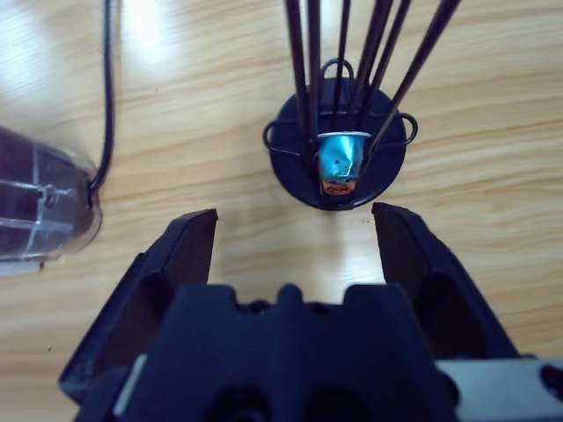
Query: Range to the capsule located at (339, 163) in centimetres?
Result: 15.0cm
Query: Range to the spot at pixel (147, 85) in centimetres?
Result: 24.3cm
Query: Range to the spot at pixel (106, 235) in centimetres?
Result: 23.7cm
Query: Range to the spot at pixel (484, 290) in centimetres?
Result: 20.0cm
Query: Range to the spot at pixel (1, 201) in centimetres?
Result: 15.6cm
